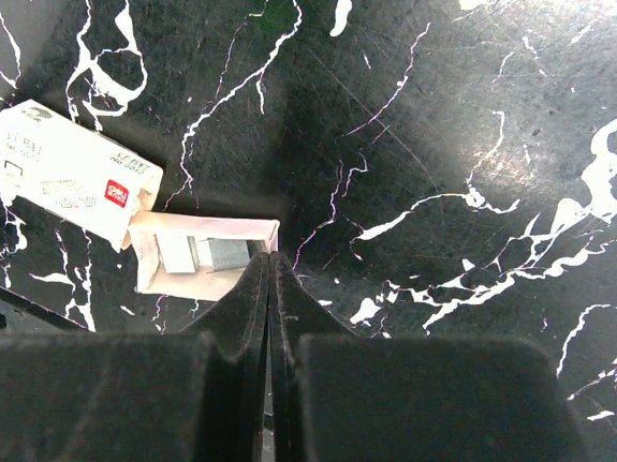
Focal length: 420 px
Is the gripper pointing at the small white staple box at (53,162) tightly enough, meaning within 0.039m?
no
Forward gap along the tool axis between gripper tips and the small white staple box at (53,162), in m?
0.022m
